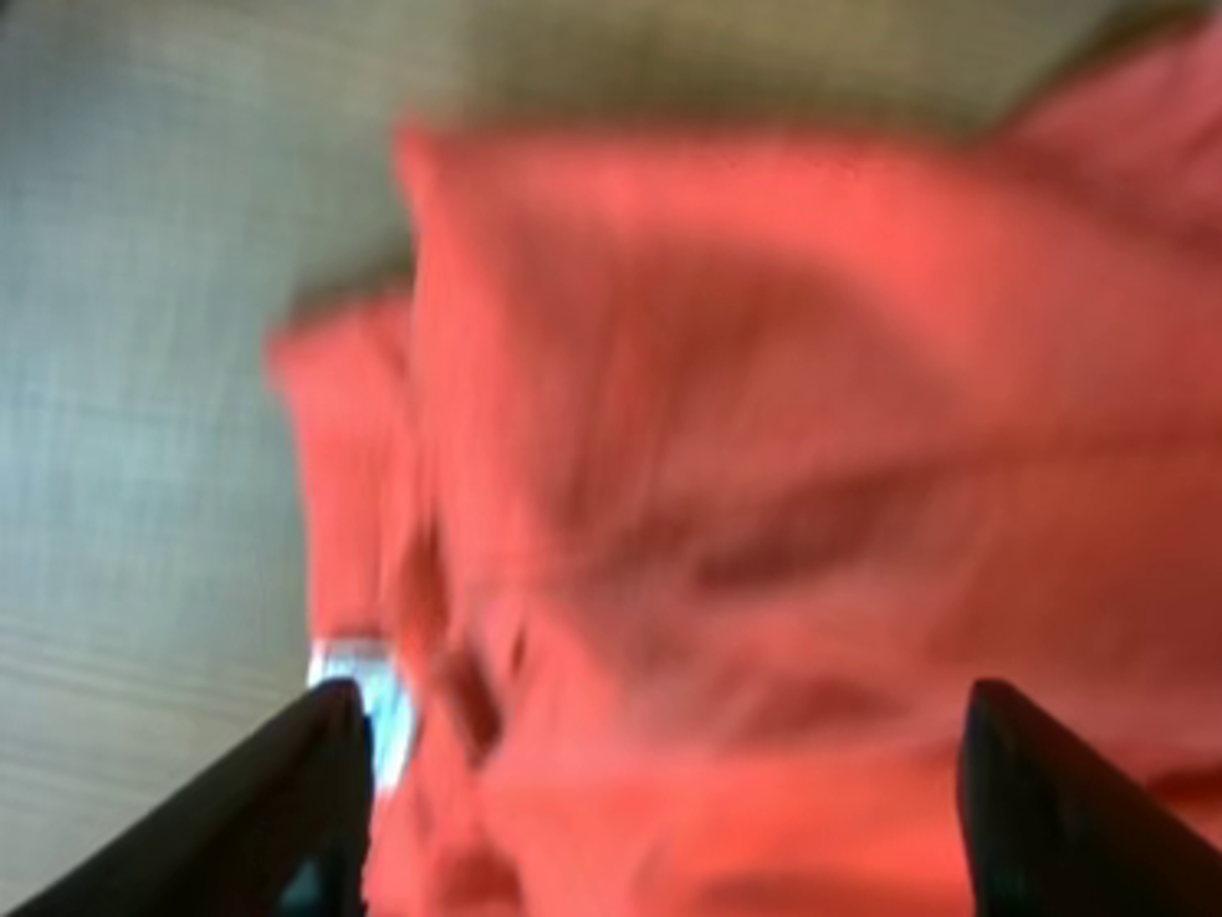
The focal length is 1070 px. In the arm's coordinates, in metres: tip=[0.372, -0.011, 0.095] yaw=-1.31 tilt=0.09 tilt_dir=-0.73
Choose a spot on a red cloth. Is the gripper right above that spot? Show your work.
Red cloth: at (829, 422)
Where the gripper would land: (628, 312)
Error right in the image ~ 0.038 m
Error up in the image ~ -0.024 m
Image right, in the arm's axes = (cos(yaw), sin(yaw)) = (cos(-1.31), sin(-1.31)) = (0.258, -0.966)
Image up, in the arm's axes = (-sin(yaw), cos(yaw)) = (0.966, 0.258)
Move = error right * image right + error up * image up = 0.038 * (0.258, -0.966) + (-0.024) * (0.966, 0.258) = (-0.013, -0.043) m
Target = tip + move = (0.372, -0.011) + (-0.013, -0.043) = (0.359, -0.054) m
Length of the move = sqrt((-0.013)**2 + (-0.043)**2) = 0.045 m
Lined up (within 0.02 m)? 0.045 >= 0.02, so no
